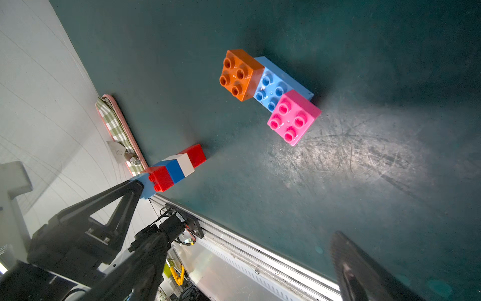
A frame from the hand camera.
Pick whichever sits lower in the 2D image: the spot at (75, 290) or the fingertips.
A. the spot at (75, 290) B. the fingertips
A
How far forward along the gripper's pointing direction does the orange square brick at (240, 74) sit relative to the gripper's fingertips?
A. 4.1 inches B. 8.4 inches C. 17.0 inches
A
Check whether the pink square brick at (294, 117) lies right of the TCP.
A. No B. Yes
B
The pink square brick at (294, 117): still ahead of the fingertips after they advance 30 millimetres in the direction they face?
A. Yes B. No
A
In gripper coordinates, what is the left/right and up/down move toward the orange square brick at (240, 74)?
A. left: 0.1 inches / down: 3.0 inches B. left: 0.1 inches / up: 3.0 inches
B
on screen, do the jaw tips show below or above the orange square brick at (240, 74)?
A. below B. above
A
